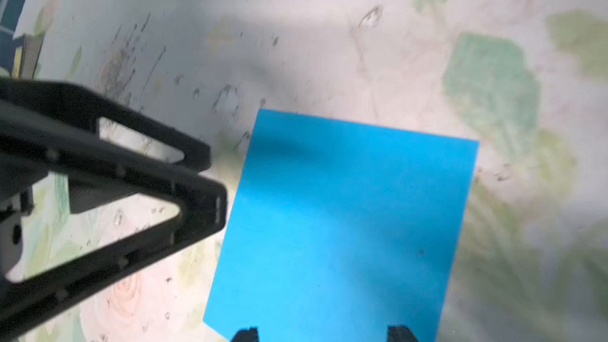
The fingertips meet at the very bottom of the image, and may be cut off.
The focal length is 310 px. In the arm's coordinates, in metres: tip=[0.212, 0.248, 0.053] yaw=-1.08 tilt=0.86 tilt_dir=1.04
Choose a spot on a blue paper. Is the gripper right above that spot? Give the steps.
Blue paper: pixel (345, 224)
Going straight down, the gripper lands at: (369, 314)
Gap right in the picture: about -0.011 m
Gap up in the picture: about 0.035 m
Picture right, in the arm's axes = (cos(yaw), sin(yaw)) = (cos(-1.08), sin(-1.08)) = (0.471, -0.882)
Picture up, in the arm's axes = (-sin(yaw), cos(yaw)) = (0.882, 0.471)
Move = gap right * picture right + gap up * picture up = -0.011 * (0.471, -0.882) + 0.035 * (0.882, 0.471) = (0.026, 0.026) m
Target = tip + move = (0.212, 0.248) + (0.026, 0.026) = (0.238, 0.274) m
Distance to move = sqrt(0.026^2 + 0.026^2) = 0.037 m
Lined up (within 0.02 m)? 0.037 >= 0.02, so no
